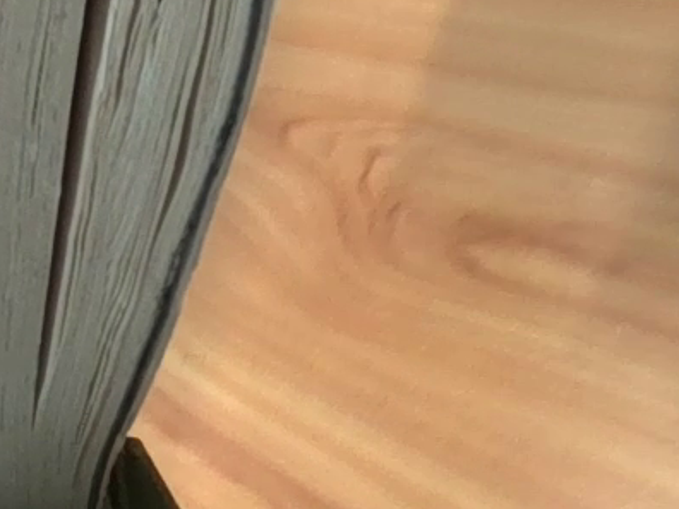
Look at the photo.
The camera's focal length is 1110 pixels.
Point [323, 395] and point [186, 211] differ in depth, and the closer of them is point [186, 211].
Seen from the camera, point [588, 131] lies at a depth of 11.6 inches.
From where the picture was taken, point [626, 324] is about 11.1 inches away.
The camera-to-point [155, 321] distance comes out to 3.8 inches.
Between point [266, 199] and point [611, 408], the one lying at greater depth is point [266, 199].
